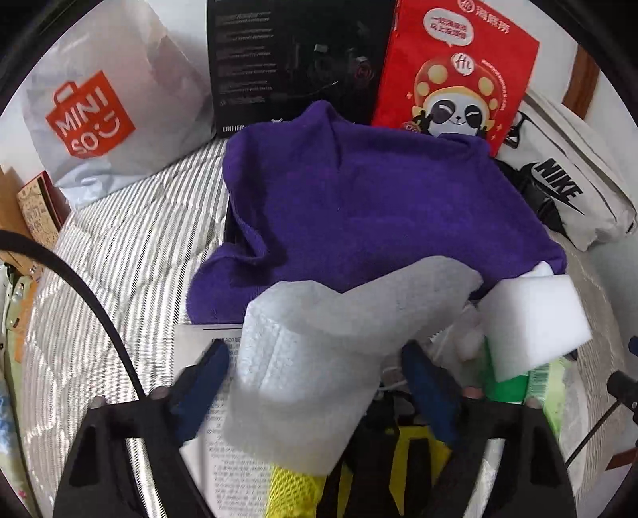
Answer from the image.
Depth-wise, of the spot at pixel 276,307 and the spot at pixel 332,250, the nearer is the spot at pixel 276,307.
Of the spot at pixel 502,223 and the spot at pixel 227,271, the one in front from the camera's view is the spot at pixel 227,271.
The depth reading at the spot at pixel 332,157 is 23.2 cm.
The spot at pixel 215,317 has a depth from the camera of 13.1 cm.
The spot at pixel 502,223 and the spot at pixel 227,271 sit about 29.5 cm from each other.
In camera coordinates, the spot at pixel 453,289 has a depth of 9.2 cm.
